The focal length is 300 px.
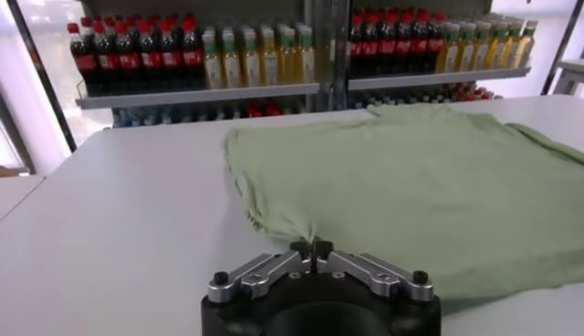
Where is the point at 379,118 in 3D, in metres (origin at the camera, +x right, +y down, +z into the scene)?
(0.184, -0.114, 0.654)

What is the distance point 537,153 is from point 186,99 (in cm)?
105.3

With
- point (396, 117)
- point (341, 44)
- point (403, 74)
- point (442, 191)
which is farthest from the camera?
point (403, 74)

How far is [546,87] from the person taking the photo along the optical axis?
1.300m

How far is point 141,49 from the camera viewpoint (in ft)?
3.383

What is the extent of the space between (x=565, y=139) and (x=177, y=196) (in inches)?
28.43

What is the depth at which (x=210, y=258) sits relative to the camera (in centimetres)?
32.4

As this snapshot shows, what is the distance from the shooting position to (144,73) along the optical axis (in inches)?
42.16

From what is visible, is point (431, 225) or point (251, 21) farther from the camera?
point (251, 21)

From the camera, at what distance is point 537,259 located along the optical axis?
0.313m

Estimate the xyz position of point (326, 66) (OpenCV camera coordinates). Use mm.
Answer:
(117, -390, 1121)

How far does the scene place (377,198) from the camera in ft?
1.349

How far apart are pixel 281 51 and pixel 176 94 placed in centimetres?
42.3

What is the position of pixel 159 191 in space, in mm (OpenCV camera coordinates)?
(-198, 30, 436)

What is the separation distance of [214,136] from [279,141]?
136 mm

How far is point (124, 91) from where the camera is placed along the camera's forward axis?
108.1cm

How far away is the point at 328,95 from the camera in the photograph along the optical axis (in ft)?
3.804

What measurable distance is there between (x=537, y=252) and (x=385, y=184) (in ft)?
0.618

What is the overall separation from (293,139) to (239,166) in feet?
0.458

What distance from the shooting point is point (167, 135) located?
1.993 feet

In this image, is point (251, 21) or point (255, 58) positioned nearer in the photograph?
point (255, 58)

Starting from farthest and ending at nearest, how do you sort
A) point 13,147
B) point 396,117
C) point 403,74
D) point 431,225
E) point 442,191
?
1. point 13,147
2. point 403,74
3. point 396,117
4. point 442,191
5. point 431,225

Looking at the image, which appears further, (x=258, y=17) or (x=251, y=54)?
(x=258, y=17)
